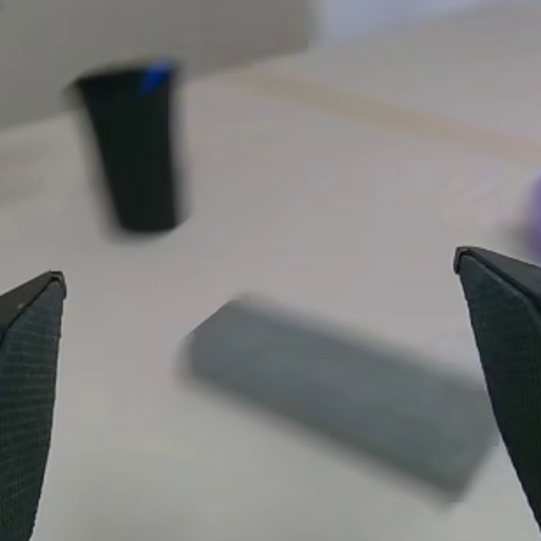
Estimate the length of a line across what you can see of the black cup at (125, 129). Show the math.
Physical size ≈ 12.4 cm
Edge pixels: (125, 67), (127, 230)
Size in pixels = sqrt((127 - 125)^2 + (230 - 67)^2) = 163 px
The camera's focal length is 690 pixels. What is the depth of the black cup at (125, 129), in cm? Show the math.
Distance from the camera = focal length * physical size / size in pixels = 690 * 12.4 / 163 = 52.5 cm
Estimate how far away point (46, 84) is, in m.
1.299
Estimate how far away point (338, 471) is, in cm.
30.7
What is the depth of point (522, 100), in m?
0.707
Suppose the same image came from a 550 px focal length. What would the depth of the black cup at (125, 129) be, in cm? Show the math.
Distance from the camera = focal length * physical size / size in pixels = 550 * 12.4 / 163 = 41.8 cm
